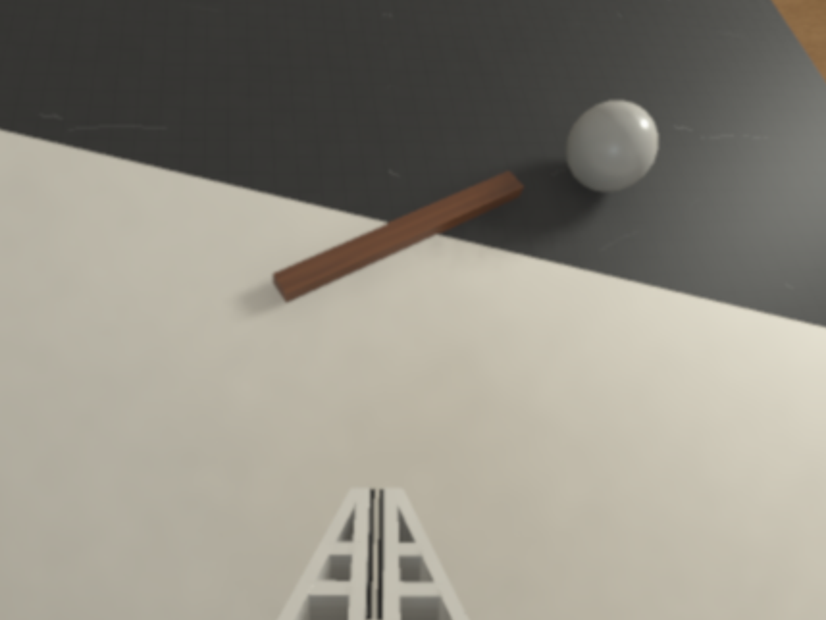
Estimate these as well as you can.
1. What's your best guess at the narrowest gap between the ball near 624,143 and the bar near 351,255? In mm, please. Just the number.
29
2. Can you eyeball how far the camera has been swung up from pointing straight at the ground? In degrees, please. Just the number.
33
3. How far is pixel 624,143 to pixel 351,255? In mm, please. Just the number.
148
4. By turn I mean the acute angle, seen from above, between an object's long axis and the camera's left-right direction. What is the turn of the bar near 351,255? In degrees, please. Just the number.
35
